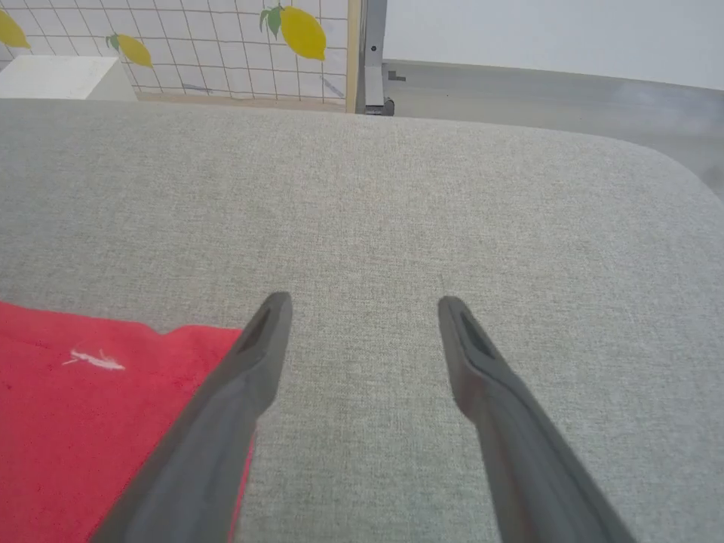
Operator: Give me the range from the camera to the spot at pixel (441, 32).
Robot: Its depth is about 0.844 metres.
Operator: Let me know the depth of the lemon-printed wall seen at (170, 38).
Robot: Looks like 0.686 metres.
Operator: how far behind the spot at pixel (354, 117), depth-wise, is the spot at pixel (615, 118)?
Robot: My estimate is 0.651 metres.
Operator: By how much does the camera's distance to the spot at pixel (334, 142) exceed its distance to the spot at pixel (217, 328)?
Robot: Something like 0.100 metres.
